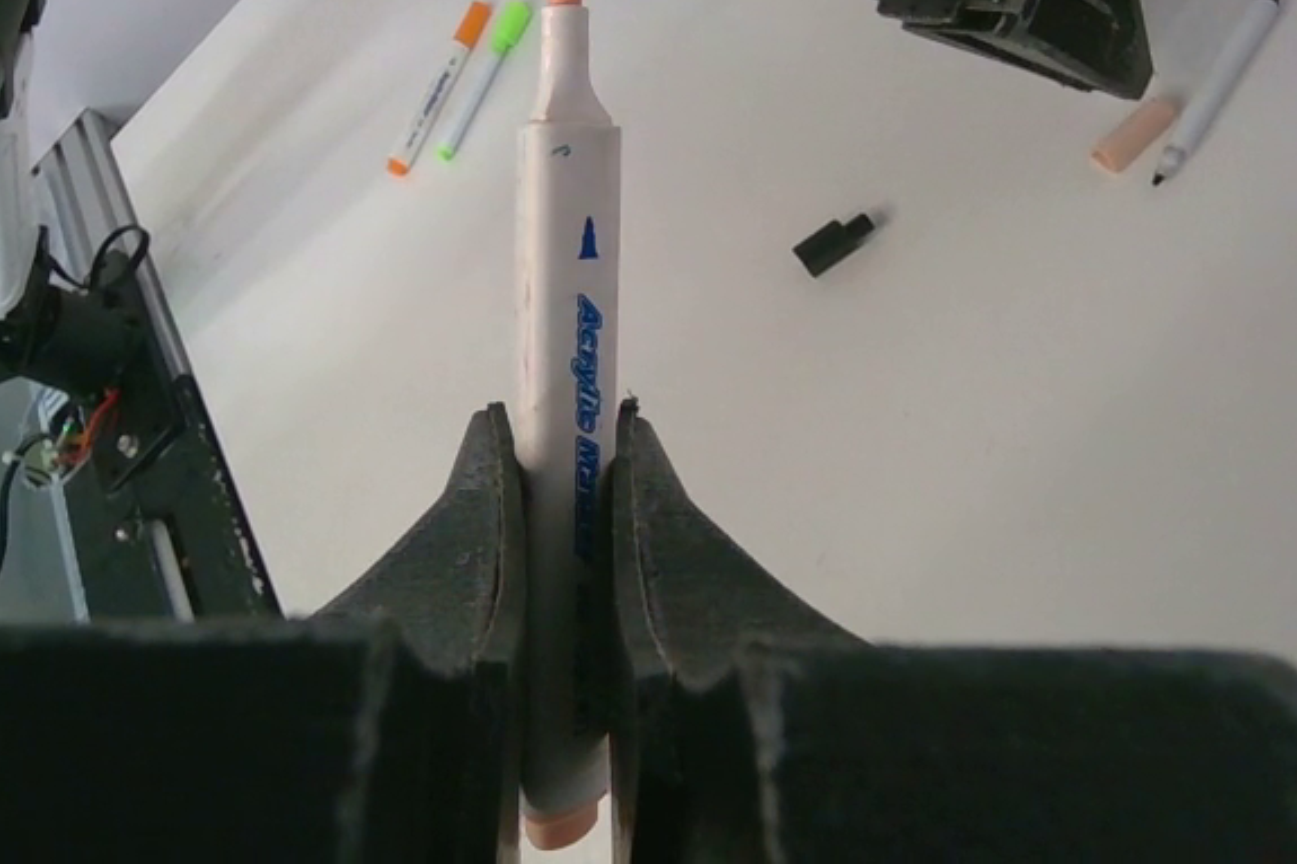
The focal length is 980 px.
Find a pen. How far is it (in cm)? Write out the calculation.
Pixel: (560, 188)
Edge pixels: (518, 394), (617, 397)
Span in pixels = √((617 - 518)² + (397 - 394)²) = 99 px
Actual span ≈ 1.2 cm
Distance = focal length × actual span / span in pixels = 980 × 1.2 / 99 = 11.9 cm
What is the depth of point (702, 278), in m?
0.450
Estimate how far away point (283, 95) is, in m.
0.699
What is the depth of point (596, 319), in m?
0.114
